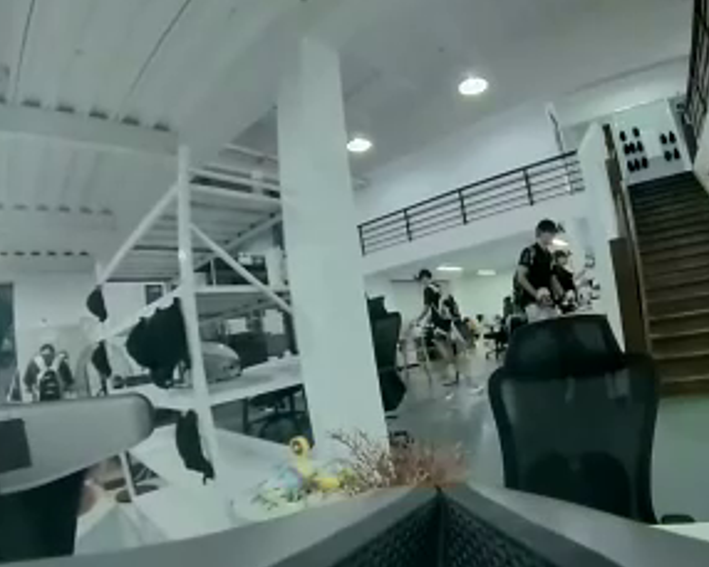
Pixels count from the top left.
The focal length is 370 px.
Prompt: How far from the camera would you say the point at <132, 214> is in centimeters? Spell it out.
Response: Three hundred eighty-six centimetres.

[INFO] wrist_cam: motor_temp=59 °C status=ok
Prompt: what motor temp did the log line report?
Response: The log line reported a motor temp of 59 °C.

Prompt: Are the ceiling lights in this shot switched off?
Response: No, the ceiling lights are on.

Prompt: Let me know the depth of the black office chair at <573, 402>. Measure in centimeters. Spell it out.
Response: Ninety centimetres.

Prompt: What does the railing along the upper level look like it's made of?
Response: Dark painted metal

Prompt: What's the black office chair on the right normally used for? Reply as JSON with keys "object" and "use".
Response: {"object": "office chair", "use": "sitting at a desk"}

